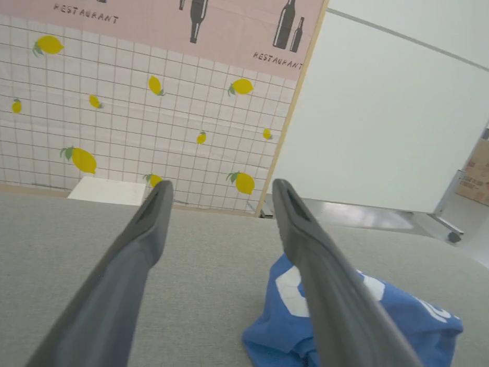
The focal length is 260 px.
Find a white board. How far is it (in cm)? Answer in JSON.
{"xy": [397, 102], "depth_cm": 113.5}
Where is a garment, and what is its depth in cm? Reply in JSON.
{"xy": [278, 341], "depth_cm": 21.7}
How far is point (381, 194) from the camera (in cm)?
135.0
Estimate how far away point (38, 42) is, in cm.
71.2
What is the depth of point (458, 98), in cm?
116.8
